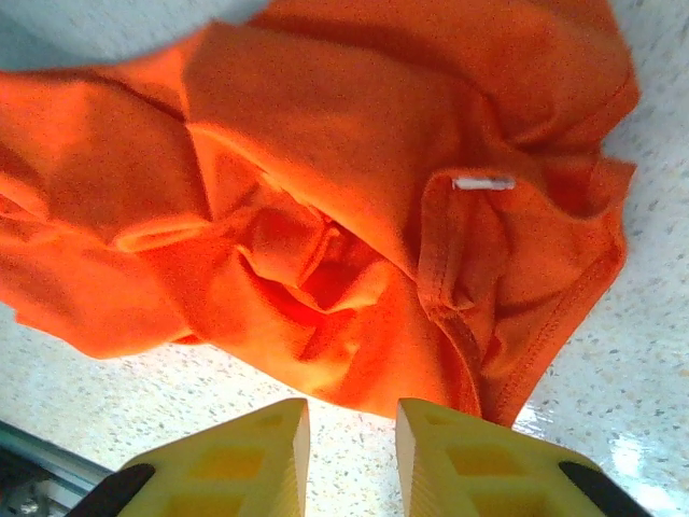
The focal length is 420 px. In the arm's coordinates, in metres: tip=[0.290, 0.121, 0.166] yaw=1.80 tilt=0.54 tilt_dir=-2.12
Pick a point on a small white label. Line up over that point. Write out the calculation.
Small white label: at (482, 183)
Going straight down, the gripper lands at: (447, 314)
Offset right in the picture ~ 0.016 m
Offset up in the picture ~ 0.060 m
Picture right, in the arm's axes = (cos(yaw), sin(yaw)) = (cos(1.80), sin(1.80)) = (-0.227, 0.974)
Picture up, in the arm's axes = (-sin(yaw), cos(yaw)) = (-0.974, -0.227)
Move = offset right * picture right + offset up * picture up = 0.016 * (-0.227, 0.974) + 0.060 * (-0.974, -0.227) = (-0.062, 0.002) m
Target = tip + move = (0.290, 0.121) + (-0.062, 0.002) = (0.228, 0.123) m
Length of the move = sqrt((-0.062)**2 + 0.002**2) = 0.062 m
Lined up to begin with (within 0.02 m)? 0.062 >= 0.02, so no
